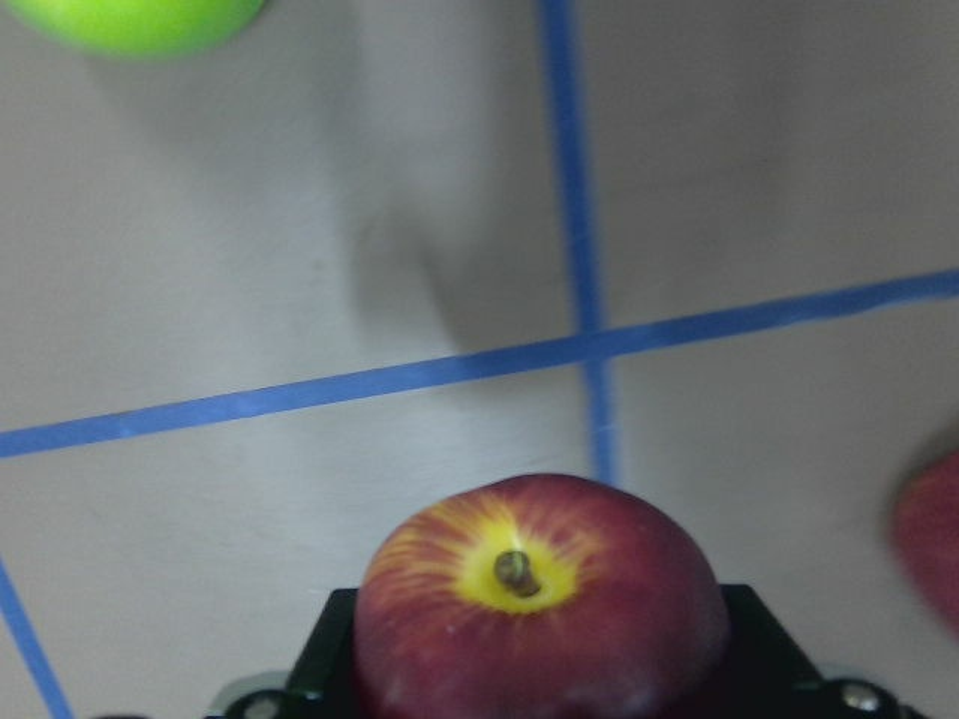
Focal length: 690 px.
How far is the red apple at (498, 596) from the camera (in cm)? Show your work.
Real span ≈ 6.9 cm
Edge pixels: (358, 596), (721, 596)
Span in pixels = 721 - 358 = 363 px
Distance from the camera = focal length * real span / span in pixels = 690 * 6.9 / 363 = 13.1 cm
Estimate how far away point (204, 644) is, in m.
0.28
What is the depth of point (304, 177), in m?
0.22
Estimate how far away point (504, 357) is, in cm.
24.1
